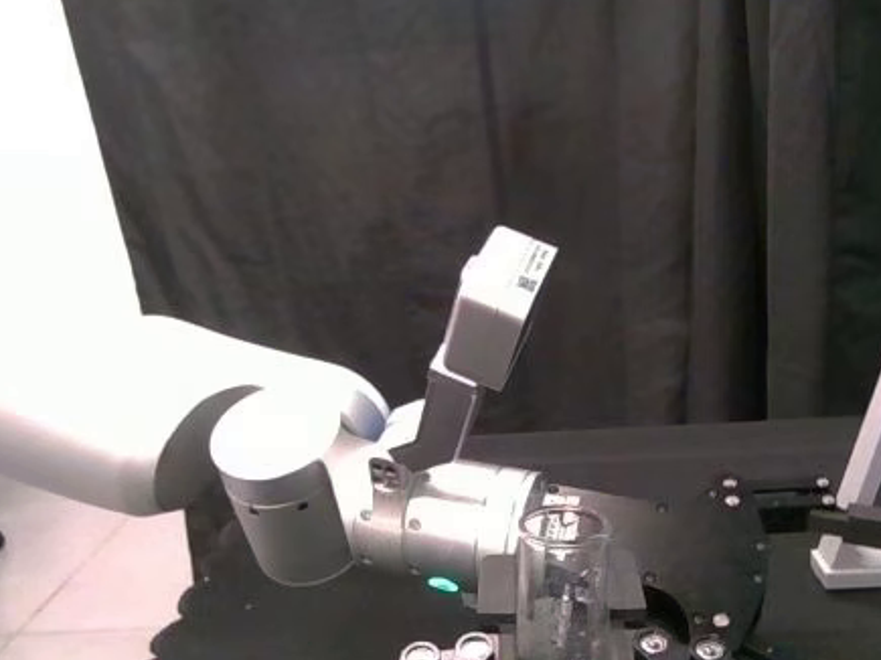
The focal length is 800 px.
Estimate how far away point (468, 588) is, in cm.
34.5
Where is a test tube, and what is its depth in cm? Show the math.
Pixel: (564, 610)
Endpoints: (517, 623), (608, 623)
Size in pixels = 608 − 517 = 91 px
Physical size ≈ 1.7 cm
Distance = focal length × physical size / size in pixels = 800 × 1.7 / 91 = 14.9 cm
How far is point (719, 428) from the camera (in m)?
0.694
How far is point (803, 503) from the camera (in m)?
0.345
